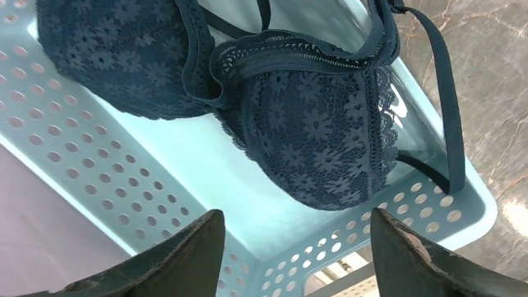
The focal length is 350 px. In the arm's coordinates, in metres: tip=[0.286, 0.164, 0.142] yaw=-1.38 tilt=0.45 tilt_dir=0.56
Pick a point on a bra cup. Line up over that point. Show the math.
Bra cup: pixel (111, 25)
Going straight down, the gripper lands at: (313, 160)
Error right in the image ≈ -0.133 m
Error up in the image ≈ 0.067 m
Image right, in the arm's axes = (cos(yaw), sin(yaw)) = (cos(-1.38), sin(-1.38)) = (0.190, -0.982)
Image up, in the arm's axes = (-sin(yaw), cos(yaw)) = (0.982, 0.190)
Move = error right * image right + error up * image up = -0.133 * (0.190, -0.982) + 0.067 * (0.982, 0.190) = (0.041, 0.143) m
Goal = tip + move = (0.286, 0.164) + (0.041, 0.143) = (0.327, 0.307) m
Distance to move = sqrt(0.041^2 + 0.143^2) = 0.149 m
Lined up before moving (within 0.02 m)? 0.149 >= 0.02, so no
